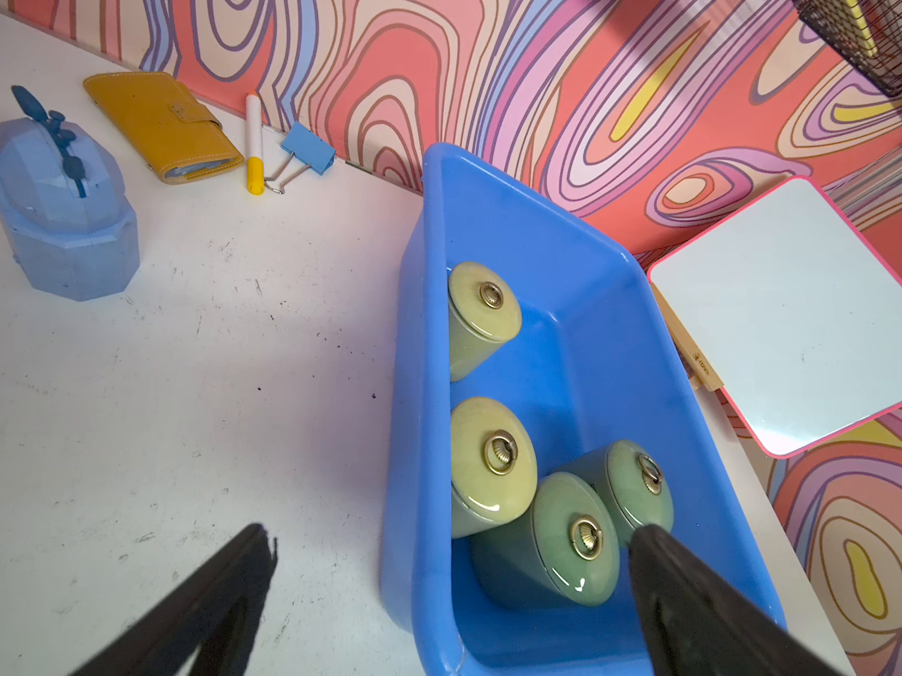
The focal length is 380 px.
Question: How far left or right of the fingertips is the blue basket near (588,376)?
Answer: right by 17.8 centimeters

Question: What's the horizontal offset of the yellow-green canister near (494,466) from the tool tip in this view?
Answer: right by 3.0 centimeters

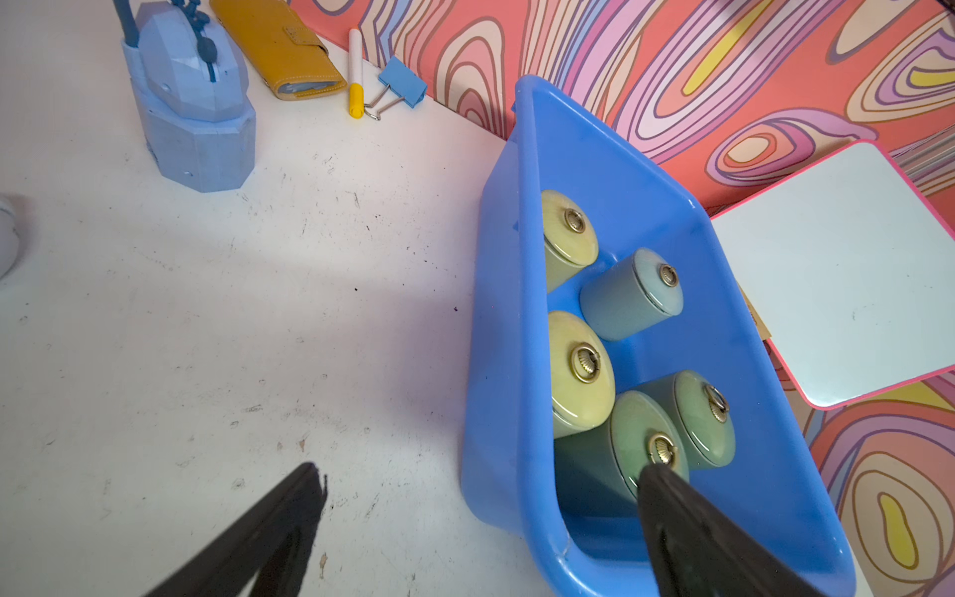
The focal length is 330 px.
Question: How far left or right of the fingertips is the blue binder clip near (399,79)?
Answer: left by 9.7 centimeters

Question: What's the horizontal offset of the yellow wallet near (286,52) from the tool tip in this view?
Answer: left by 18.4 centimeters

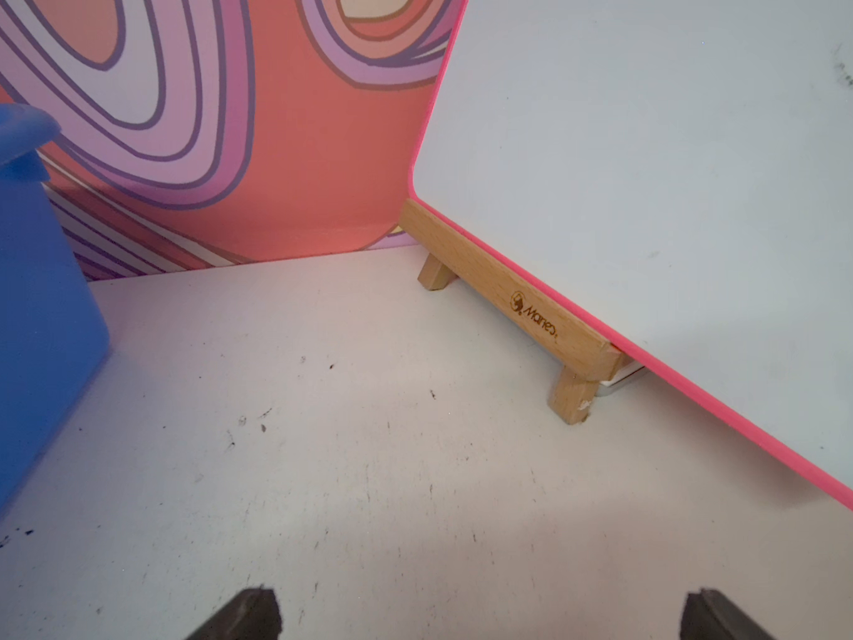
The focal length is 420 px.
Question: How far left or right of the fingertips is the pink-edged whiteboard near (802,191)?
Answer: right by 11.8 centimeters

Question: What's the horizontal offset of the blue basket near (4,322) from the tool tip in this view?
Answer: left by 22.9 centimeters

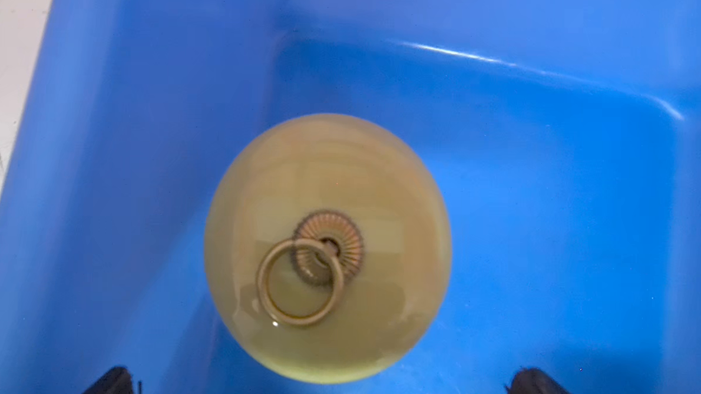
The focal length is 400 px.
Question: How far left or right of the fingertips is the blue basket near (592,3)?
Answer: right by 12.1 centimeters

